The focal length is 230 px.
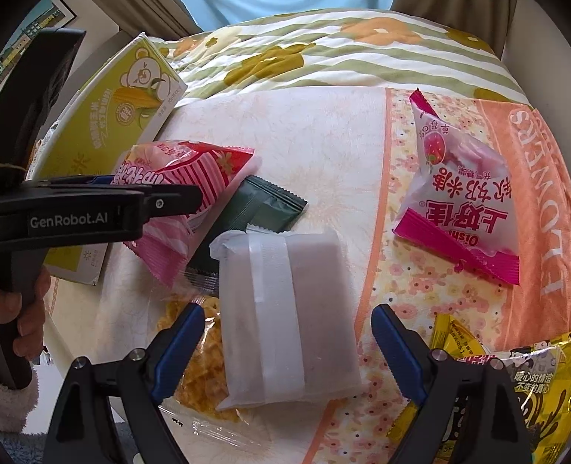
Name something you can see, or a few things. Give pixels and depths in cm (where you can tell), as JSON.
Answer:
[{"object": "waffle pack", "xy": [200, 367], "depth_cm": 11.3}, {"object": "small pink strawberry candy bag", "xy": [462, 203], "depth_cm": 10.1}, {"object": "floral quilt", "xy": [361, 50]}, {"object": "white wrapped snack", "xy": [286, 319], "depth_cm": 9.4}, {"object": "dark green sachet", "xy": [264, 210], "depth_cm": 16.3}]

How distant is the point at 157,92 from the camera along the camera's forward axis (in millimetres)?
216

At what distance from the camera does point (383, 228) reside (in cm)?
14.0

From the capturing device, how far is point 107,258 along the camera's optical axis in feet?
0.677

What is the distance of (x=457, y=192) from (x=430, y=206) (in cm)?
1.9

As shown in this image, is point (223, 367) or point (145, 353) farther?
point (223, 367)

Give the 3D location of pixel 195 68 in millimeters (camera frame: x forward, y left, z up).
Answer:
(721, 371, 686)

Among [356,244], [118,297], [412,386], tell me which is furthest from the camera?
[118,297]

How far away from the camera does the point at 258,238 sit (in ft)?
0.371

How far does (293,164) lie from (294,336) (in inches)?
5.07

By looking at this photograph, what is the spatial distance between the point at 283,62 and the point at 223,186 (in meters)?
0.587

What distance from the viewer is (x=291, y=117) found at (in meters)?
0.196

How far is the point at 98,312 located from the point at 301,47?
0.813 m

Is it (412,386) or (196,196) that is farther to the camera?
(196,196)

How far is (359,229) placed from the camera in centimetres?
14.5

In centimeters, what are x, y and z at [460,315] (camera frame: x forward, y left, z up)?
(10.6, -11.0, -5.0)

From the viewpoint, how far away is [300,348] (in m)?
0.090

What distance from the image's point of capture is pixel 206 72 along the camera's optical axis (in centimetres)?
65.8
